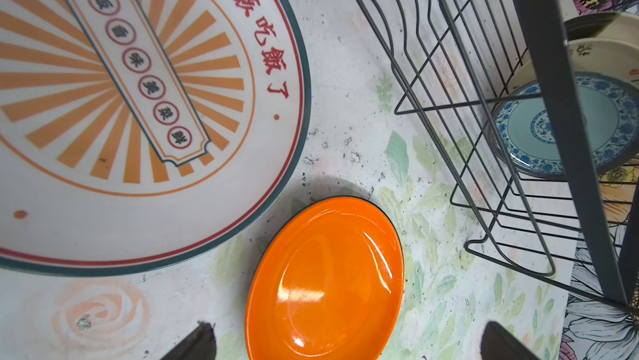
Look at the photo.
For the cream plate at [141, 69] to get to the orange plate at [326, 291], it must be dragged across the image to the right.
If the orange sunburst motif were picked up and set down at the blue-patterned plate at [618, 110], it would have traveled across the image to the right.
For the cream plate at [141, 69] versus the orange plate at [326, 291] in the camera frame, the vertical direction is up.
the depth move for the blue-patterned plate at [618, 110] to reach the orange sunburst motif, relative to the camera, is closer
toward the orange plate at [326, 291], the camera-relative depth direction for the cream plate at [141, 69]: farther
